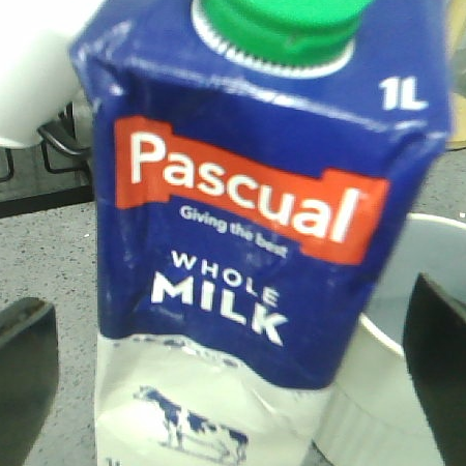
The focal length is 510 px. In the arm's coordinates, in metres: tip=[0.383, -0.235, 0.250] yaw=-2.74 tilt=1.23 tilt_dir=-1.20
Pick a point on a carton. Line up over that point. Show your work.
Carton: at (252, 244)
Where the gripper would land: (206, 460)
Offset right in the image ≈ 0.001 m
Offset up in the image ≈ 0.007 m
Image right, in the arm's axes = (cos(yaw), sin(yaw)) = (cos(-2.74), sin(-2.74)) = (-0.920, -0.391)
Image up, in the arm's axes = (-sin(yaw), cos(yaw)) = (0.391, -0.920)
Move = offset right * image right + offset up * image up = 0.001 * (-0.920, -0.391) + 0.007 * (0.391, -0.920) = (0.002, -0.007) m
New position = tip + move = (0.383, -0.235) + (0.002, -0.007) = (0.385, -0.242) m
Length of the move = sqrt(0.002^2 + (-0.007)^2) = 0.007 m
Lined up before the move (within 0.02 m)? 0.007 < 0.02, so yes
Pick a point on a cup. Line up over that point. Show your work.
Cup: at (377, 411)
Where the gripper would land: (206, 460)
Offset right in the image ≈ 0.066 m
Offset up in the image ≈ 0.032 m
Image right, in the arm's axes = (cos(yaw), sin(yaw)) = (cos(-2.74), sin(-2.74)) = (-0.920, -0.391)
Image up, in the arm's axes = (-sin(yaw), cos(yaw)) = (0.391, -0.920)
Move = offset right * image right + offset up * image up = 0.066 * (-0.920, -0.391) + 0.032 * (0.391, -0.920) = (-0.048, -0.055) m
New position = tip + move = (0.383, -0.235) + (-0.048, -0.055) = (0.335, -0.290) m
Length of the move = sqrt((-0.048)^2 + (-0.055)^2) = 0.073 m
Lined up before the move (within 0.02 m)? 0.073 >= 0.02, so no
